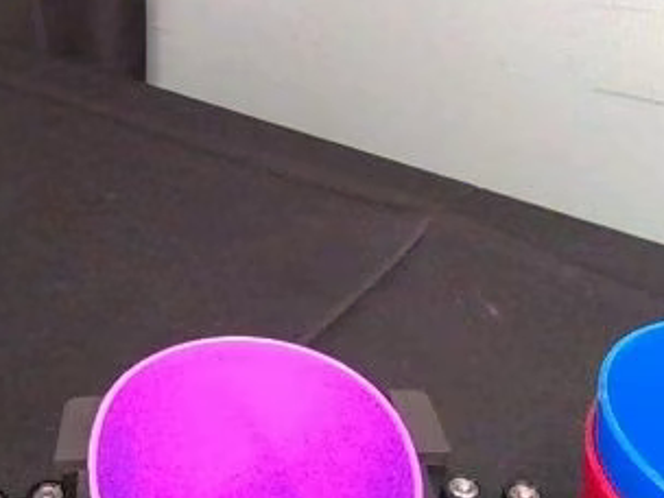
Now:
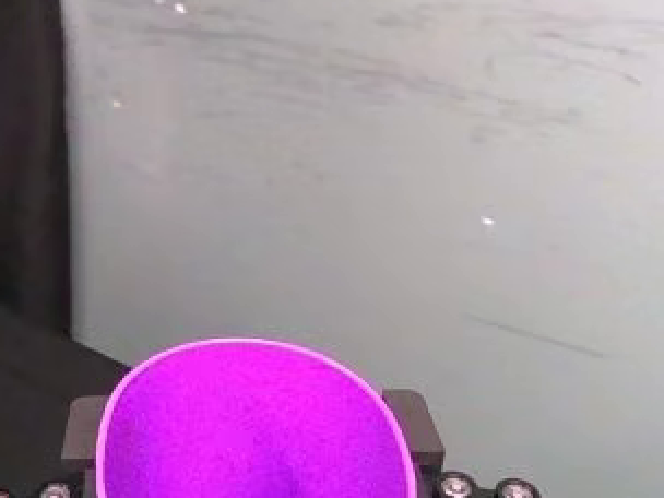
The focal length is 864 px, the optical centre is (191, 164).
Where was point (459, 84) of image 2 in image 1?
out of view
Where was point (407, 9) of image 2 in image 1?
out of view
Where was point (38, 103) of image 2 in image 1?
out of view
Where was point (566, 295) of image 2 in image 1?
out of view
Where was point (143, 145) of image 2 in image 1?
out of view
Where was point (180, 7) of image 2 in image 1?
out of view
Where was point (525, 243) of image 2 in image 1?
out of view
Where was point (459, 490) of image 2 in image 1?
on the gripper
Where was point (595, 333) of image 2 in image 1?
out of view
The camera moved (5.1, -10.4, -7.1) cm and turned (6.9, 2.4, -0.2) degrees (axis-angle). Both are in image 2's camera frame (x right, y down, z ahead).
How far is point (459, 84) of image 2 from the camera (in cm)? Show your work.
Match in image 1: out of view, so can't triangulate
Depth ~ 68.1 cm
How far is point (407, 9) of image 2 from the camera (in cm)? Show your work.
Match in image 1: out of view, so can't triangulate
Depth ~ 69.3 cm
